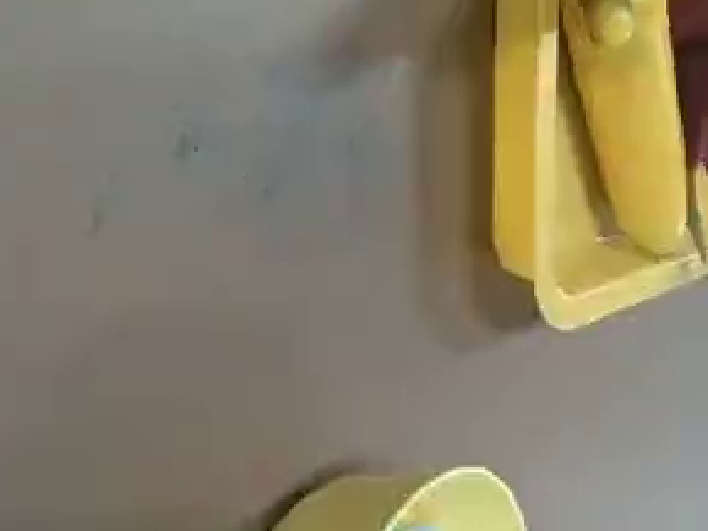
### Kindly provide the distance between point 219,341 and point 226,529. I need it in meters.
0.054

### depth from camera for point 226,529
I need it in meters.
0.263

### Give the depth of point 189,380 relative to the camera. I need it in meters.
0.249

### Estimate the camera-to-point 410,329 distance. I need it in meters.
0.333

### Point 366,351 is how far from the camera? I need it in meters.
0.312

